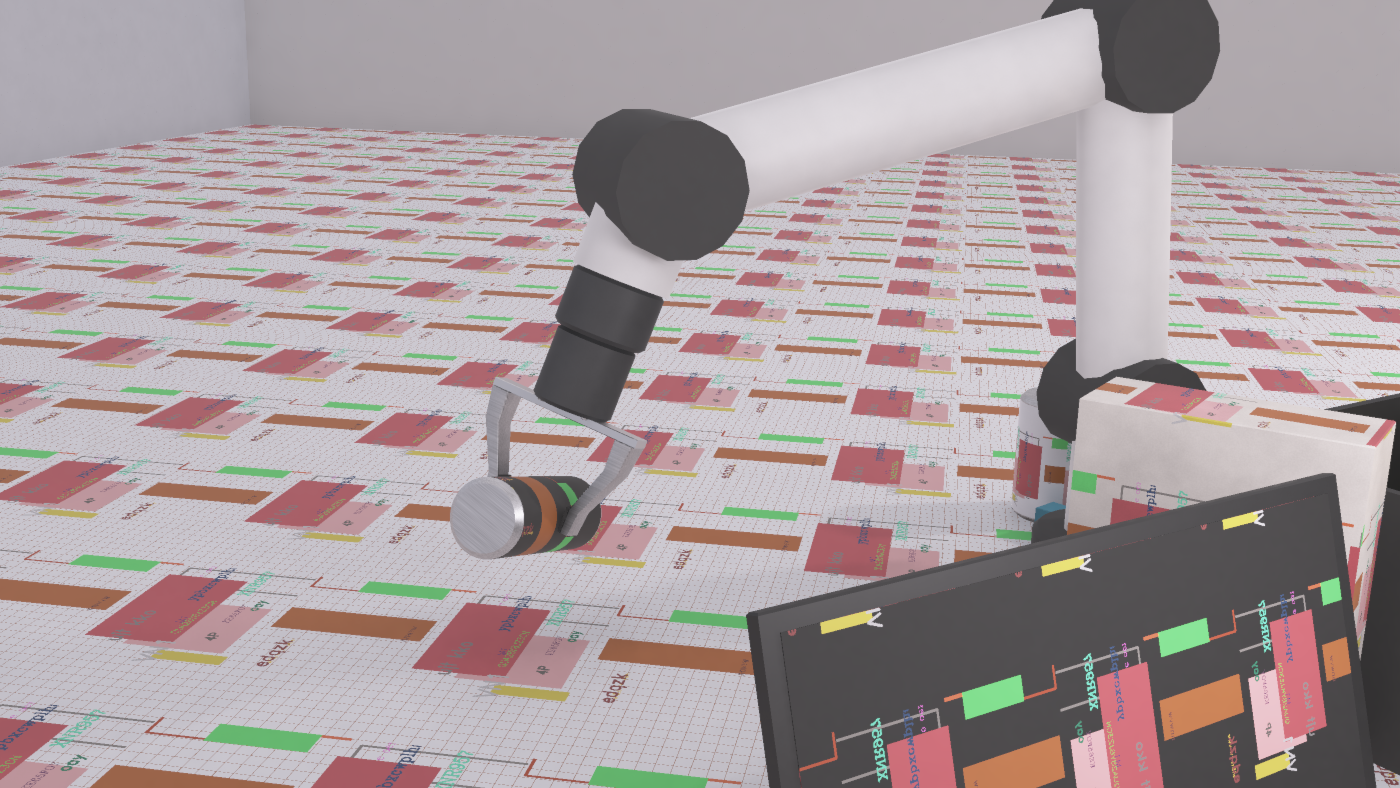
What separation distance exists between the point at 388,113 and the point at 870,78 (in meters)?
3.95

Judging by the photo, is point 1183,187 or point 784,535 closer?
point 784,535

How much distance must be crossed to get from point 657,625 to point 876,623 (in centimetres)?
51.4

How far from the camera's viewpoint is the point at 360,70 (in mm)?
4736

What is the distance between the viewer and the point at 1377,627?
35.56 inches

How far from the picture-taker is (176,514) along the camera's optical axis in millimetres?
1290

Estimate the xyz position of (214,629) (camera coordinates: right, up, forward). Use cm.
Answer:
(-34.4, -16.7, 106.3)

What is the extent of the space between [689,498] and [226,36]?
3.79m

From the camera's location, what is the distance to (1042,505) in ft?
4.25

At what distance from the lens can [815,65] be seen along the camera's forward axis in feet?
14.72

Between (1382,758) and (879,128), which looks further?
(879,128)

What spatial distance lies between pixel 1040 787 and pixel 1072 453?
59.1cm

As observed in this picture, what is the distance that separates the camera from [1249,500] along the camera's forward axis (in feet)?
2.35

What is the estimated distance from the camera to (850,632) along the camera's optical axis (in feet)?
1.92

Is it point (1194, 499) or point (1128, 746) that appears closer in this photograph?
point (1128, 746)

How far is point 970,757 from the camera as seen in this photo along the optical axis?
0.61 metres

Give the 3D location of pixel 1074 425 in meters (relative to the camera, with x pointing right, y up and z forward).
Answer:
(0.291, -0.025, 1.168)
